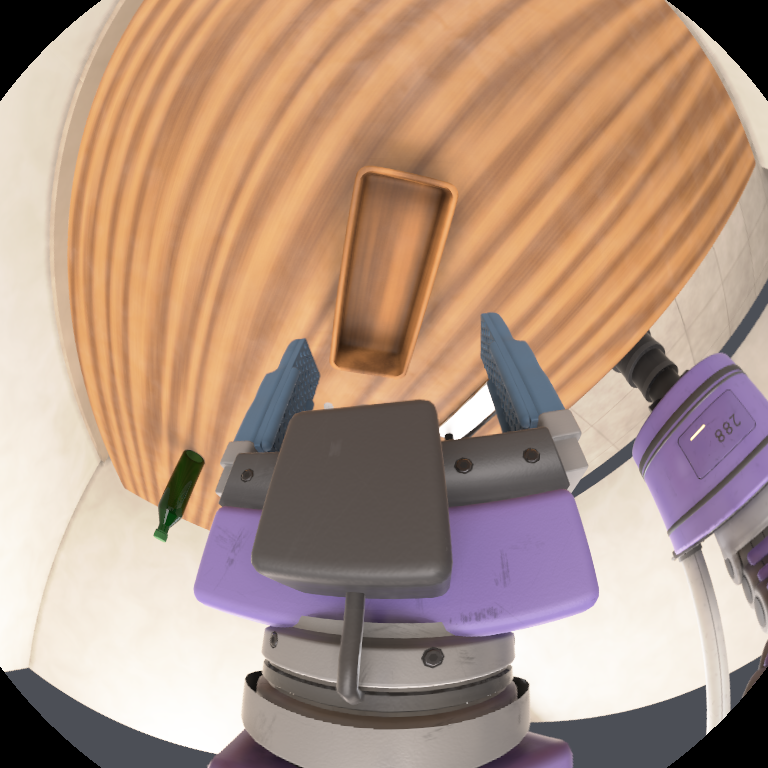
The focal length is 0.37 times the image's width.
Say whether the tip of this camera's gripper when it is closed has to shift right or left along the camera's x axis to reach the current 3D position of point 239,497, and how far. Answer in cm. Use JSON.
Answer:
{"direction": "left", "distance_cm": 4.7}

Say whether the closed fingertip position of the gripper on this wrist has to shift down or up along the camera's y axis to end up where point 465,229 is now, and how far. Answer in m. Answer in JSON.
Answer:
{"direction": "up", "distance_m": 0.146}

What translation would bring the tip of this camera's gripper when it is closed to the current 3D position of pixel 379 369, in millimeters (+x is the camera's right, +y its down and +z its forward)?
(-11, 4, 179)

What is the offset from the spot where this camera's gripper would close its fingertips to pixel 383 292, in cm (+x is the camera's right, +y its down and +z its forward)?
(-0.6, -8.4, 16.1)

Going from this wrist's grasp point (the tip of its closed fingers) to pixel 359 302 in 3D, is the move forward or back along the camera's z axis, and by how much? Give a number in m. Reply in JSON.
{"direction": "forward", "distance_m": 0.170}

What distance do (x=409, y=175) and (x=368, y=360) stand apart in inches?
8.36

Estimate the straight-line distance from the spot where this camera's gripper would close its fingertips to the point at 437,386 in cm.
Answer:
26.7

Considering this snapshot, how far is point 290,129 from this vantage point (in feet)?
0.655

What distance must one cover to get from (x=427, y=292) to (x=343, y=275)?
0.082 meters

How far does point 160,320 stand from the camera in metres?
0.338

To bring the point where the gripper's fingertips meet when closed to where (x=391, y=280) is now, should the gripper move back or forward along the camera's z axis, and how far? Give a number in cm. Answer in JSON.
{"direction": "forward", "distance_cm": 15.2}

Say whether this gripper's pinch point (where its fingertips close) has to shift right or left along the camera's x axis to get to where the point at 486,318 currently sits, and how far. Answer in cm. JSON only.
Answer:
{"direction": "right", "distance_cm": 4.6}

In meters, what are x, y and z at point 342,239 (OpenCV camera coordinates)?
(-0.045, -0.157, 0.283)

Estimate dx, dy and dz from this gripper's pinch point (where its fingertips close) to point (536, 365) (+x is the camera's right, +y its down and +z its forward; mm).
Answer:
(54, 14, -54)

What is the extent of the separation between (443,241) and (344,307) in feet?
0.462

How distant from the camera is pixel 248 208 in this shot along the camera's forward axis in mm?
253

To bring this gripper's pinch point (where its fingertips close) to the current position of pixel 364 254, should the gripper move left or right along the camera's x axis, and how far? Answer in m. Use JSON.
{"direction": "left", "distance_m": 0.027}

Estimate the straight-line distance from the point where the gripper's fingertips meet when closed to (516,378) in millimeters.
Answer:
74

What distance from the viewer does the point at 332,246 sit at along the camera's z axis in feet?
0.944

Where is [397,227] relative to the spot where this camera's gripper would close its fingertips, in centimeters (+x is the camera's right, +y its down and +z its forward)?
(0.8, -14.2, 11.3)
